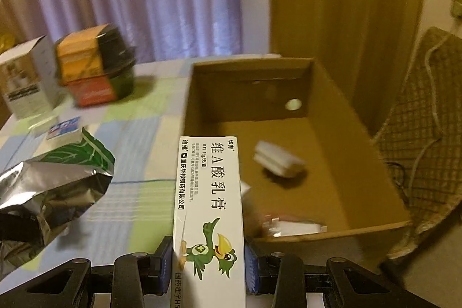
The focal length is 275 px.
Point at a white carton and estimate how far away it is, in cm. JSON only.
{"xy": [25, 80], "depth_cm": 55.0}
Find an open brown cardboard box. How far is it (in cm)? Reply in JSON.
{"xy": [377, 180], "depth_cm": 25.3}
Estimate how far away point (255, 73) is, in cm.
43.4
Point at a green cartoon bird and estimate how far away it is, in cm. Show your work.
Position in the image: (200, 250)
Edge pixels: (180, 267), (230, 243)
Apparent size = √((230 − 180)² + (267 − 243)²) = 55 px
Physical size ≈ 2.6 cm
Depth = focal length × physical size / apparent size = 275 × 2.6 / 55 = 13.0 cm
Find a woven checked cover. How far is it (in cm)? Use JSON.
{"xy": [443, 158], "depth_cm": 50.3}
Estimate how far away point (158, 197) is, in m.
0.412
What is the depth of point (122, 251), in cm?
35.2
